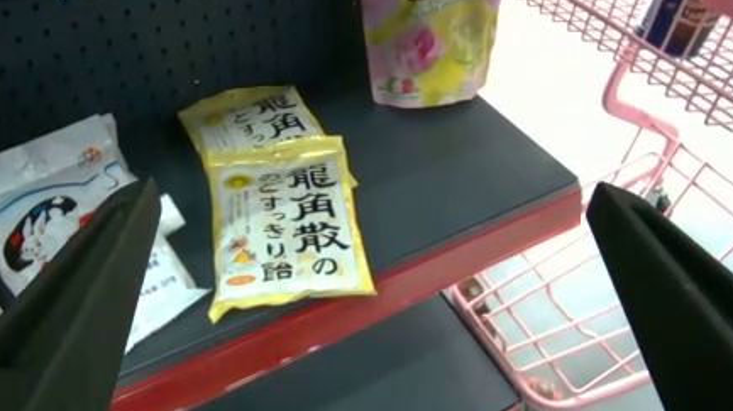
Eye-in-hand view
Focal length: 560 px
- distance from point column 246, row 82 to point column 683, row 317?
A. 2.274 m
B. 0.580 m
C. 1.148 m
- B. 0.580 m
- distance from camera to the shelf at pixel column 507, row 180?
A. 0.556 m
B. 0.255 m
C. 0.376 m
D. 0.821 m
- A. 0.556 m
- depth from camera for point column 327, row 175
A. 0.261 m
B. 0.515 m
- B. 0.515 m
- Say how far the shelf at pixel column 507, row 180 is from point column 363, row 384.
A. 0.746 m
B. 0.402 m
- B. 0.402 m
